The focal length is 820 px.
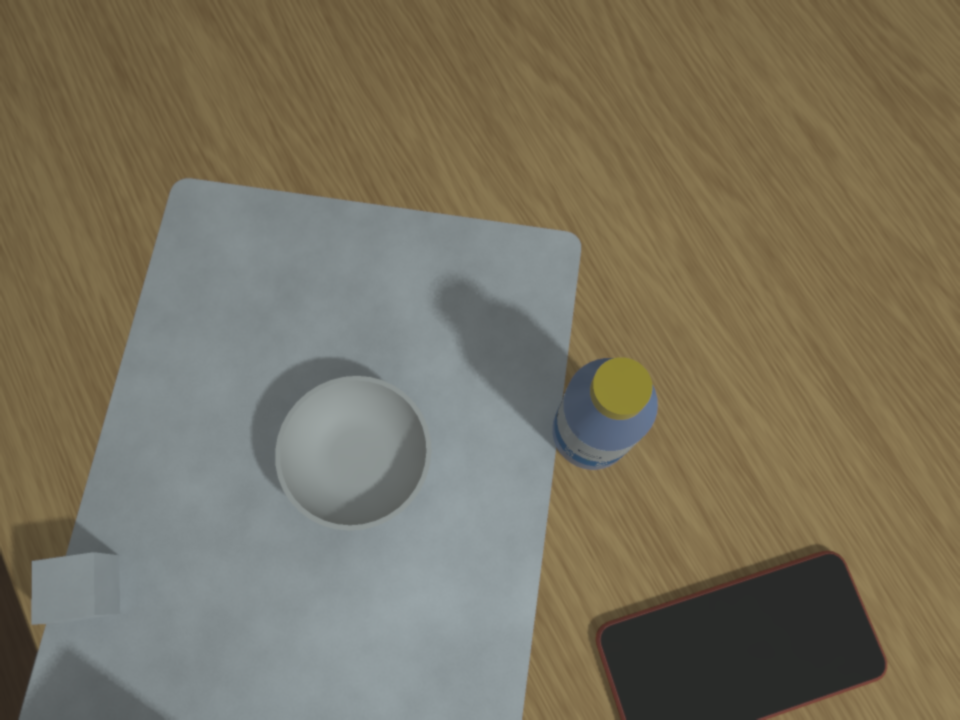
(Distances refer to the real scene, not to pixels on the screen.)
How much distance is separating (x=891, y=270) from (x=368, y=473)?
377 mm

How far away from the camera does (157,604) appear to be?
0.49 meters

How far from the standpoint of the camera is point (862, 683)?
0.47 metres

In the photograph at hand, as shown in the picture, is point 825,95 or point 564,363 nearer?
point 564,363

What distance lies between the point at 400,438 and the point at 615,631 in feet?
0.57

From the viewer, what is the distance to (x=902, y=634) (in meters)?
0.49

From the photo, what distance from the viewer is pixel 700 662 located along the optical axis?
0.48 metres

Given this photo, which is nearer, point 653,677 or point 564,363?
point 653,677

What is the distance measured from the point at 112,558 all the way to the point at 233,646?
0.09 meters

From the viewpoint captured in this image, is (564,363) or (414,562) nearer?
(414,562)

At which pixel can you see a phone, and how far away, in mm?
(745,646), 479 mm

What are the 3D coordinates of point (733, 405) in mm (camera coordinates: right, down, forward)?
(164, 29, 529)

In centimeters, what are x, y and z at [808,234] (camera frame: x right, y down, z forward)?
(22.7, -8.7, 56.3)

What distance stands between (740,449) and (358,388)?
246 millimetres

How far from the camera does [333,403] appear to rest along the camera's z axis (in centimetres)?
51.3

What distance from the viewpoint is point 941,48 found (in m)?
0.61

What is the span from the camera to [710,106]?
0.59 metres

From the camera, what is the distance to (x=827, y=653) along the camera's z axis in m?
0.48

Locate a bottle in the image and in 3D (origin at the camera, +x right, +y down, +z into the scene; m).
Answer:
[604, 412], at (0.064, 0.027, 0.417)
